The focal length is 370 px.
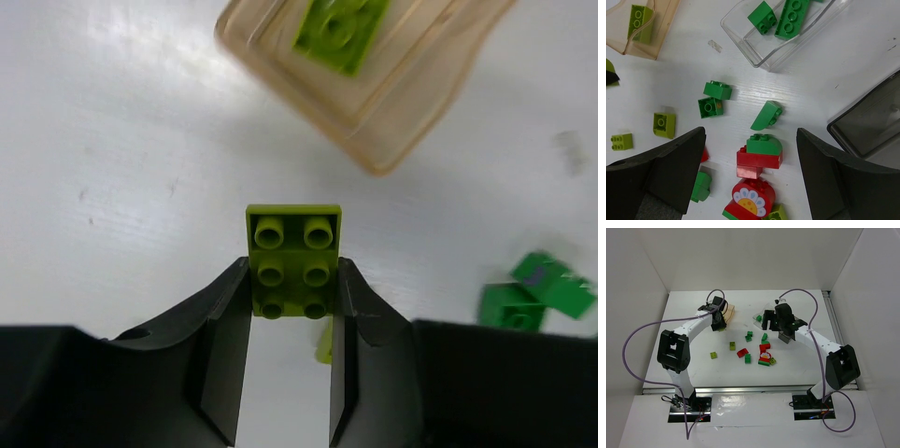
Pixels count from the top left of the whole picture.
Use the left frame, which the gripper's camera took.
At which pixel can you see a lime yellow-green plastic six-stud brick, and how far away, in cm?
[294, 245], 13.3 cm

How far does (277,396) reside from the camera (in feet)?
0.884

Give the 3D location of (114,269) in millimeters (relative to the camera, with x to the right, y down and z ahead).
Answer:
(-113, 26, 222)

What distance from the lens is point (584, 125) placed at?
203 mm

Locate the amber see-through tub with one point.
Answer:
[411, 107]

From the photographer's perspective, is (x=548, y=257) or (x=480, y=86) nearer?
(x=480, y=86)

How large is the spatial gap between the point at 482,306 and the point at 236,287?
0.641 feet

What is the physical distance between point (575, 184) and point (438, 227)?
84 mm

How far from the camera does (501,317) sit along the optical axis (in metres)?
0.228

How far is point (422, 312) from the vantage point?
247 mm

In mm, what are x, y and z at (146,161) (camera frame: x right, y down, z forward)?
(-82, -36, 198)

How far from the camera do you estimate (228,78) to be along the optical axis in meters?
0.184

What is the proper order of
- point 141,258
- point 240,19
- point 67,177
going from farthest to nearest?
1. point 141,258
2. point 67,177
3. point 240,19

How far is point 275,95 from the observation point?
0.619 feet

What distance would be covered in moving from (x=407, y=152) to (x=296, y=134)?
63 mm

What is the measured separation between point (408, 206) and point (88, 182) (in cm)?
18.2

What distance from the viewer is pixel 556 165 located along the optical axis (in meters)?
0.211

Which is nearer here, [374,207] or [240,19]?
[240,19]

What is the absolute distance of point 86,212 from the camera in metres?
0.208
